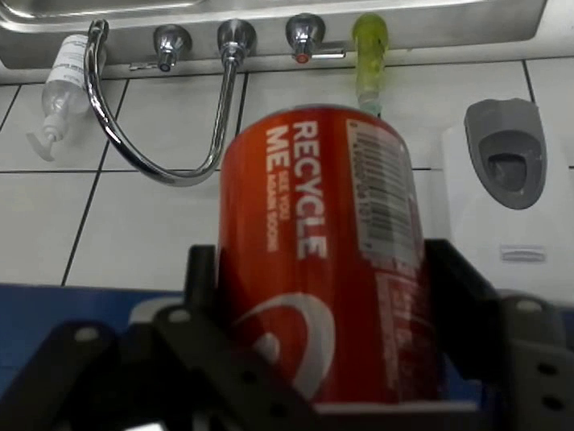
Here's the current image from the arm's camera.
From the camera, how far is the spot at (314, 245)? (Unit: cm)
13.9 cm from the camera.
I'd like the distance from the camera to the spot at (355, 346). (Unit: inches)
Somewhere near 5.1 in.
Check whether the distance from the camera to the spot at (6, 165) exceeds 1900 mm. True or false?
False.
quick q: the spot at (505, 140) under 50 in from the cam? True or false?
True.
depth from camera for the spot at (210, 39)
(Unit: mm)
Maybe 890 mm.
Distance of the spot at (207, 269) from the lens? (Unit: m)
The spot at (207, 269) sits about 0.149 m away.
